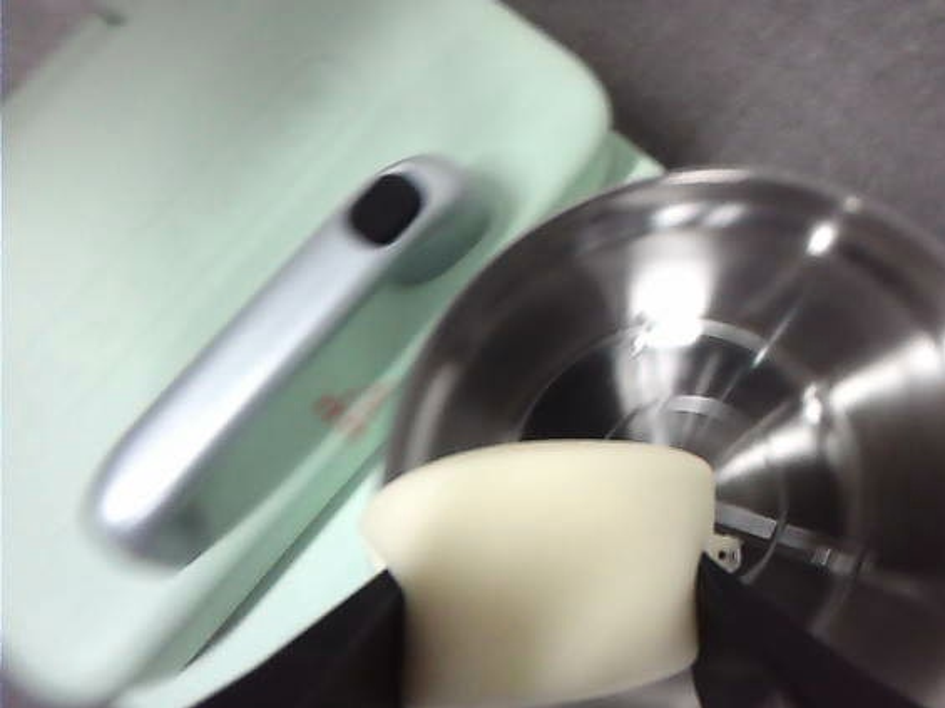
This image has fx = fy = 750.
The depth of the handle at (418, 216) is 20.2 cm.
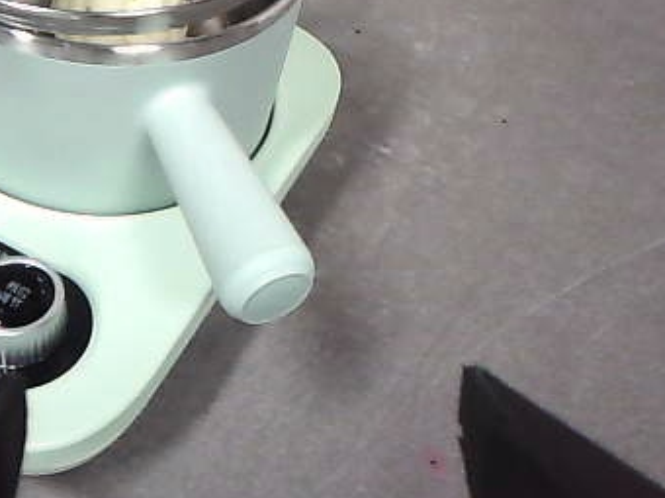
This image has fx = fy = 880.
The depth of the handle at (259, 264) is 26.0 cm.
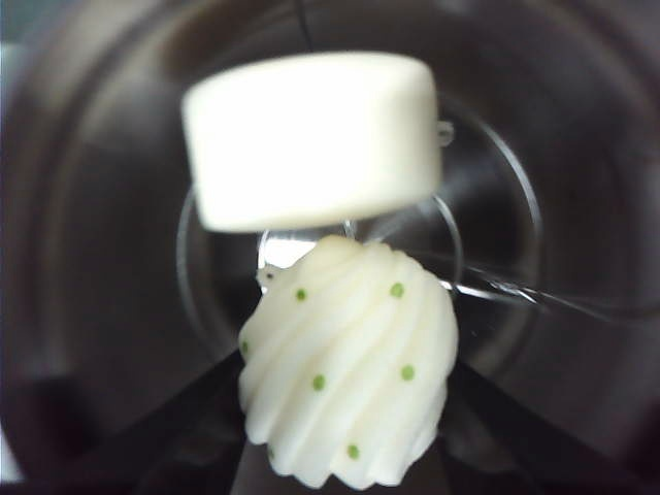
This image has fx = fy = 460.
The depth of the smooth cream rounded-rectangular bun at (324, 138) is 9.5 cm.
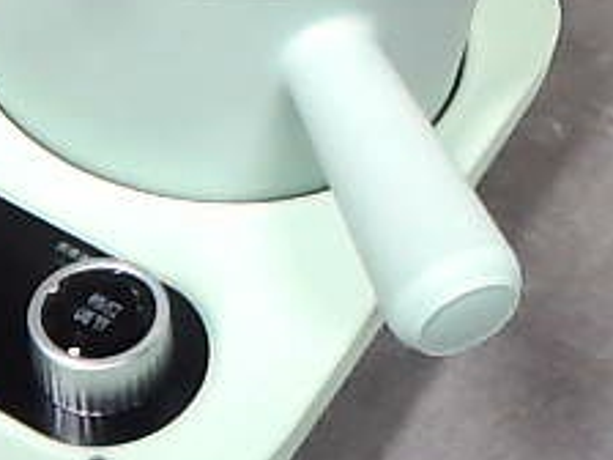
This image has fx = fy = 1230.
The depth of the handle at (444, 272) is 25.8 cm.
